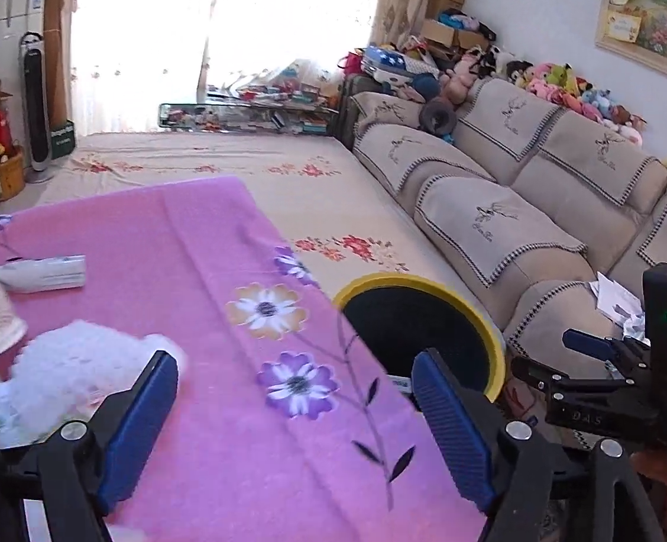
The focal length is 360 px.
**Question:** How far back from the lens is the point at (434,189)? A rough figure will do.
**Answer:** About 152cm.

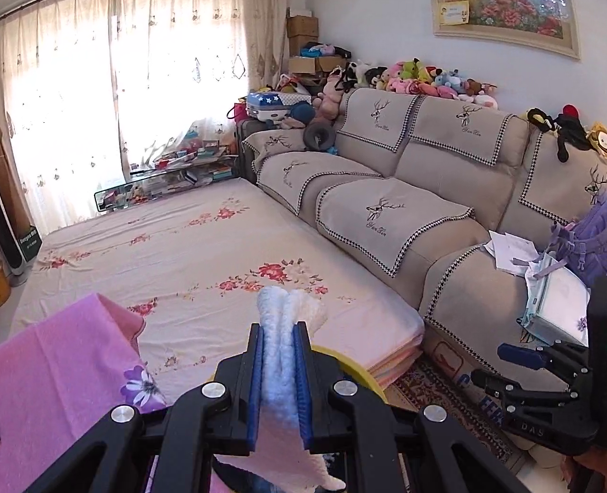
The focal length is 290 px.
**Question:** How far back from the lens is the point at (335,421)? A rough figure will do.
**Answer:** About 7cm.

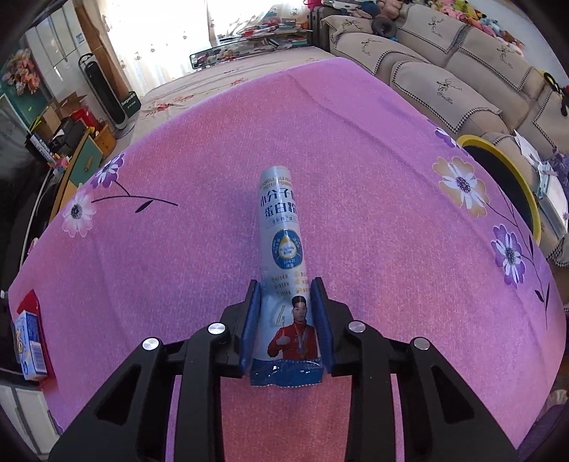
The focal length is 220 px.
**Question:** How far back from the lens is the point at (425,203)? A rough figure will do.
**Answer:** About 15cm.

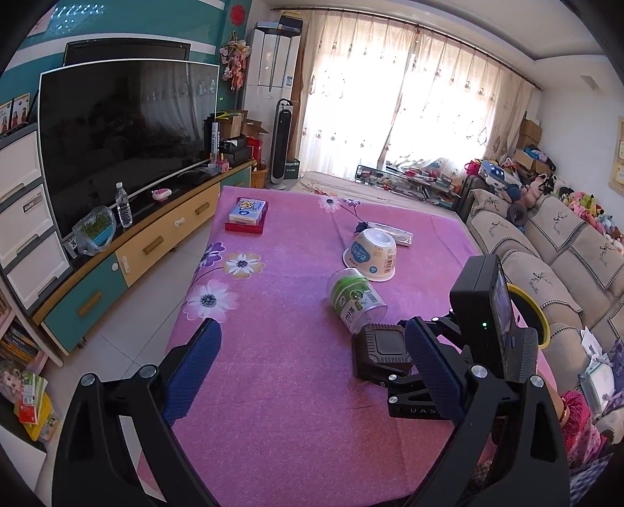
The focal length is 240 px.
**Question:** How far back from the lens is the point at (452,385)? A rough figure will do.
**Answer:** About 6cm.

